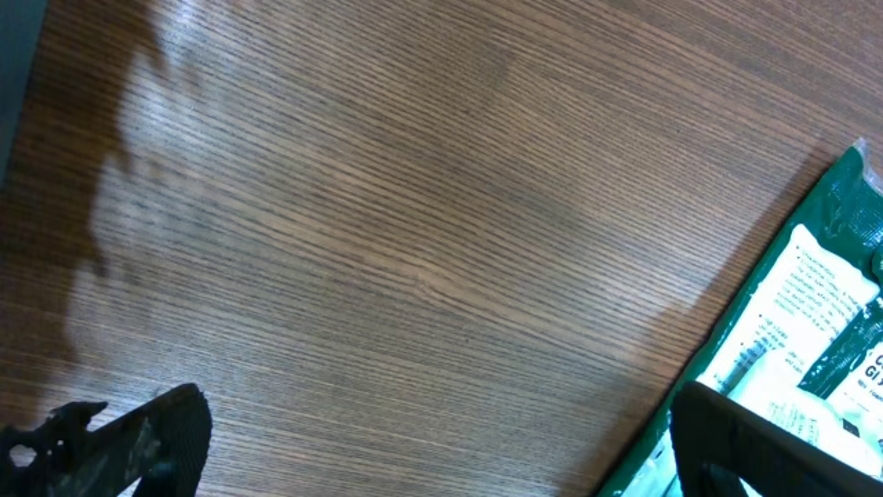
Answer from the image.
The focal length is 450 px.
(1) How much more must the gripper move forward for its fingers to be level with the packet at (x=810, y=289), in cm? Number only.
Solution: 10.1
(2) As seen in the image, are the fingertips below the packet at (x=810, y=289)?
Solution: yes
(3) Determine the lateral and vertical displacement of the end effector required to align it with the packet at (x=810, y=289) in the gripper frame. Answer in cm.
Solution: right 16.6, down 3.2
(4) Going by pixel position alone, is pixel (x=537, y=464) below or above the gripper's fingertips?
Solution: below
